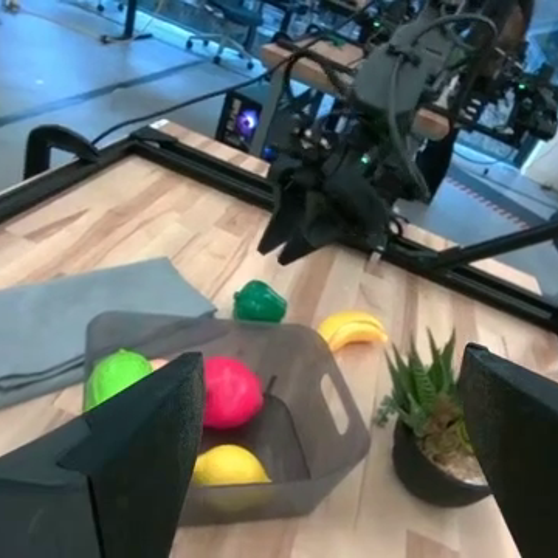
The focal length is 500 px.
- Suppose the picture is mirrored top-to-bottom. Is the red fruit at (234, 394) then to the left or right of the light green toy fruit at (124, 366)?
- Right
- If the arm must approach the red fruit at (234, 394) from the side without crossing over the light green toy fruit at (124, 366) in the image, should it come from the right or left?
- Right
